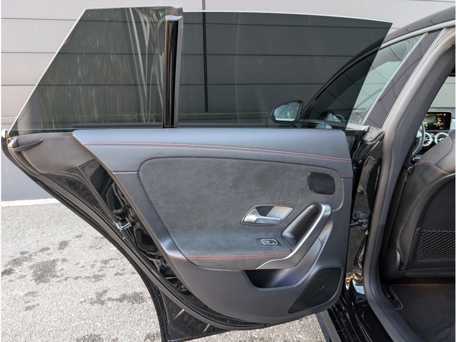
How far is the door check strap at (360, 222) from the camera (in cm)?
117.5
